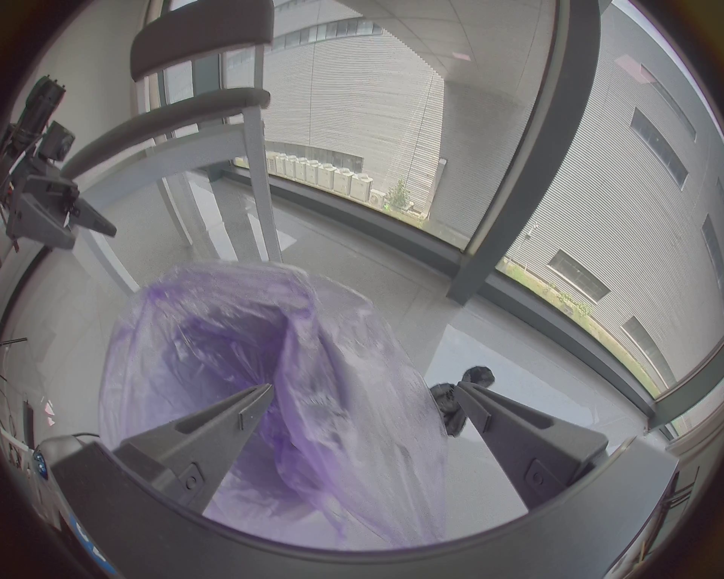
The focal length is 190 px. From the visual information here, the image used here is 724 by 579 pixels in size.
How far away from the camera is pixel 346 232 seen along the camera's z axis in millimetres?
664

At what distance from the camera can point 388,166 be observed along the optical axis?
54.6 cm

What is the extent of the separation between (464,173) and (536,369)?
0.549 m

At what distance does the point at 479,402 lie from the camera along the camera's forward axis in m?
0.071

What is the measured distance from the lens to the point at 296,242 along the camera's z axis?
61.1 centimetres

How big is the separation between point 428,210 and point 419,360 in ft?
1.449

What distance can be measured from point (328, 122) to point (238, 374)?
2.503 feet

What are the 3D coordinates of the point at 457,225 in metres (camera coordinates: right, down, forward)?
(0.292, -0.200, 0.538)

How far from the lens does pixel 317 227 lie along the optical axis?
67.0 cm

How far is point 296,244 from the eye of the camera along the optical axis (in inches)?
23.85

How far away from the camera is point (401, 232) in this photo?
0.599 meters

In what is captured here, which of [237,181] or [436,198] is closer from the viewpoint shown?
[436,198]

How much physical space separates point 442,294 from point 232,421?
540mm

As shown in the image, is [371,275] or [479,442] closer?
[479,442]

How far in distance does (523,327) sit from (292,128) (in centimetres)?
108.2

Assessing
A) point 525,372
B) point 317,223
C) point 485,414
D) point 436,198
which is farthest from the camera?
point 317,223

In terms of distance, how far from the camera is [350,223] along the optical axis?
680 mm

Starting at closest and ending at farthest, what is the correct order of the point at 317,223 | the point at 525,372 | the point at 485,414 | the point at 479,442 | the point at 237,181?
the point at 485,414, the point at 479,442, the point at 525,372, the point at 317,223, the point at 237,181

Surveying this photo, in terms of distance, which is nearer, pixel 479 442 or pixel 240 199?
pixel 479 442

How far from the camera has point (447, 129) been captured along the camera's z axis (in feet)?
1.259

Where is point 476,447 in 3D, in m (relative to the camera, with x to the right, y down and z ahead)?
(0.236, 0.315, 0.298)

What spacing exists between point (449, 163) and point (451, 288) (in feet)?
1.119

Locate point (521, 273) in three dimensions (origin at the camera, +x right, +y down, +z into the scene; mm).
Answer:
(509, -60, 512)
